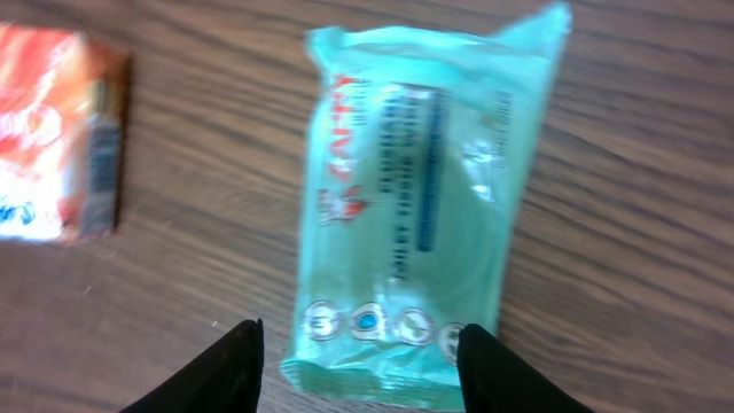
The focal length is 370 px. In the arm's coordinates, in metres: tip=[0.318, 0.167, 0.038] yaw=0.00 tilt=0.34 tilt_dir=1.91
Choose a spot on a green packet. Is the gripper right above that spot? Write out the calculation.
Green packet: at (431, 107)
Going straight down, the gripper lands at: (372, 306)
Offset right in the image: about 0.017 m
Offset up in the image: about 0.061 m
Image right, in the arm's axes = (cos(yaw), sin(yaw)) = (cos(0.00), sin(0.00)) = (1.000, 0.000)
Image up, in the arm's axes = (-sin(yaw), cos(yaw)) = (0.000, 1.000)
Move = offset right * image right + offset up * image up = 0.017 * (1.000, 0.000) + 0.061 * (0.000, 1.000) = (0.017, 0.061) m
New position = tip + move = (0.318, 0.167) + (0.017, 0.061) = (0.335, 0.228) m
Distance to move = sqrt(0.017^2 + 0.061^2) = 0.063 m
Lined up (within 0.02 m)? 0.063 >= 0.02, so no
